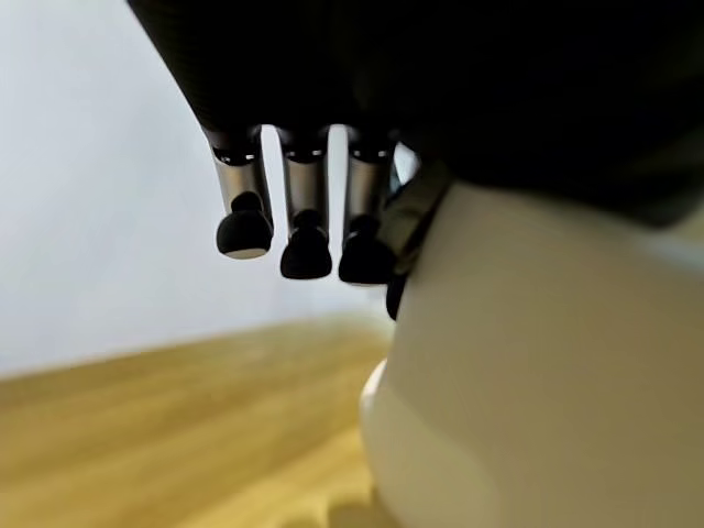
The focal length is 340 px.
Prompt: Need depth of point (383, 179) from the camera.
Response: The camera is 8.5 cm from point (383, 179).

Prompt: From where this photo was taken, how far away is point (380, 362)?
Response: That's 19.0 cm.

Prompt: checking depth order, point (557, 260) or point (31, 156) nearer the camera?
Response: That's point (557, 260).

Prompt: Is it more than 9 cm from the camera to point (215, 389)?
Response: Yes.

Prompt: So how far is point (447, 474) from point (215, 389)?
Response: 9.0 cm

